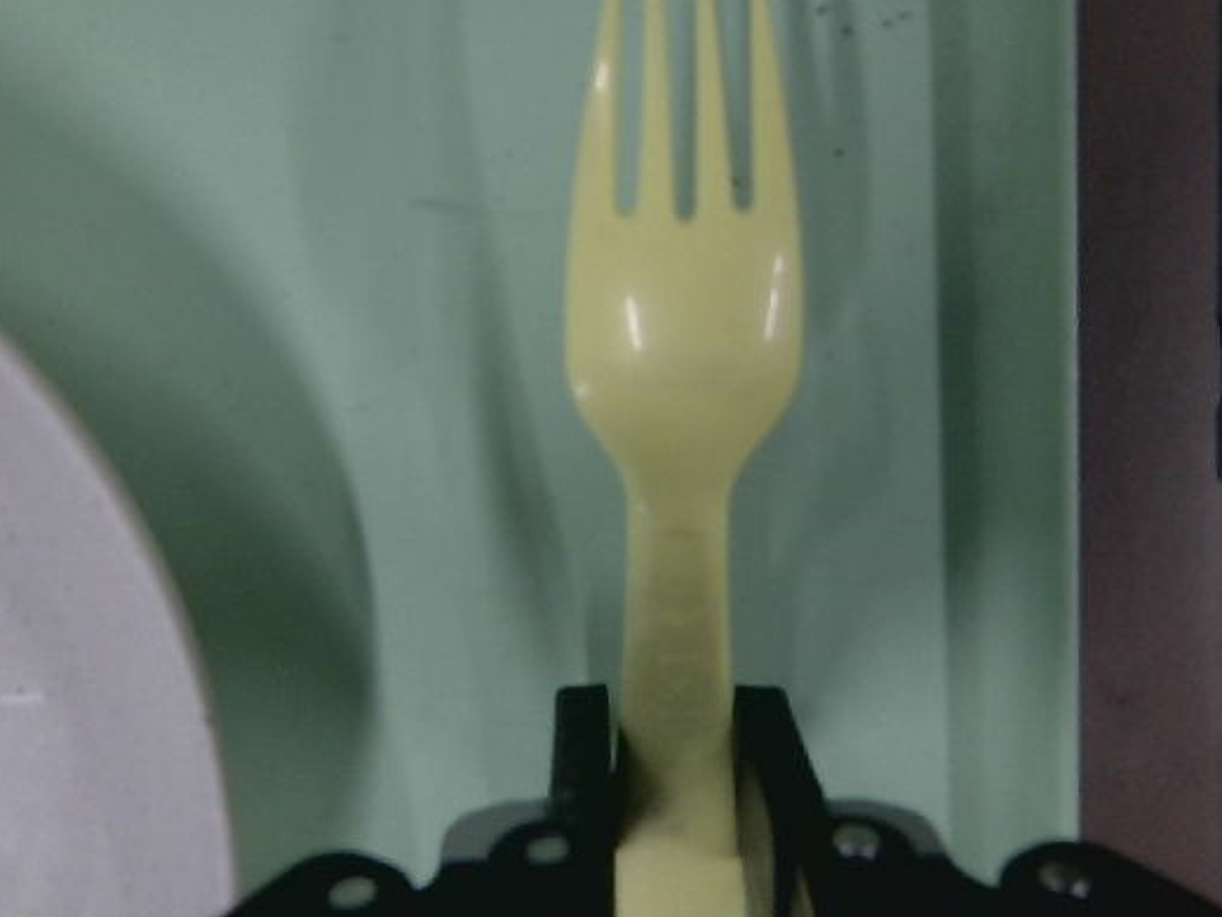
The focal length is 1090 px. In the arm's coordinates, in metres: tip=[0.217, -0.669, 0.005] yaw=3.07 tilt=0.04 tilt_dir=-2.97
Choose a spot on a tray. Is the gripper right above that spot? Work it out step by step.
Tray: at (212, 83)
Going straight down, the gripper lands at: (671, 760)
Gap right in the image: about -0.060 m
Gap up in the image: about 0.098 m
Image right, in the arm's axes = (cos(yaw), sin(yaw)) = (cos(3.07), sin(3.07)) = (-0.997, 0.072)
Image up, in the arm's axes = (-sin(yaw), cos(yaw)) = (-0.072, -0.997)
Move = gap right * image right + gap up * image up = -0.060 * (-0.997, 0.072) + 0.098 * (-0.072, -0.997) = (0.053, -0.102) m
New position = tip + move = (0.217, -0.669) + (0.053, -0.102) = (0.270, -0.771) m
Distance to move = sqrt(0.053^2 + (-0.102)^2) = 0.115 m
Lined up (within 0.02 m)? 0.115 >= 0.02, so no
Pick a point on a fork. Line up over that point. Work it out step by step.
Fork: at (682, 304)
Going straight down, the gripper lands at: (671, 760)
Gap right in the image: about 0.001 m
Gap up in the image: about 0.067 m
Image right, in the arm's axes = (cos(yaw), sin(yaw)) = (cos(3.07), sin(3.07)) = (-0.997, 0.072)
Image up, in the arm's axes = (-sin(yaw), cos(yaw)) = (-0.072, -0.997)
Move = gap right * image right + gap up * image up = 0.001 * (-0.997, 0.072) + 0.067 * (-0.072, -0.997) = (-0.006, -0.067) m
New position = tip + move = (0.217, -0.669) + (-0.006, -0.067) = (0.211, -0.736) m
Distance to move = sqrt((-0.006)^2 + (-0.067)^2) = 0.067 m
Lined up already (within 0.02 m)? 0.067 >= 0.02, so no
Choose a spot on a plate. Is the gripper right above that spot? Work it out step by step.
Plate: at (29, 770)
Going straight down, the gripper lands at: (671, 760)
Gap right in the image: about -0.092 m
Gap up in the image: about 0.002 m
Image right, in the arm's axes = (cos(yaw), sin(yaw)) = (cos(3.07), sin(3.07)) = (-0.997, 0.072)
Image up, in the arm's axes = (-sin(yaw), cos(yaw)) = (-0.072, -0.997)
Move = gap right * image right + gap up * image up = -0.092 * (-0.997, 0.072) + 0.002 * (-0.072, -0.997) = (0.092, -0.009) m
New position = tip + move = (0.217, -0.669) + (0.092, -0.009) = (0.309, -0.678) m
Distance to move = sqrt(0.092^2 + (-0.009)^2) = 0.092 m
Lined up (within 0.02 m)? 0.092 >= 0.02, so no
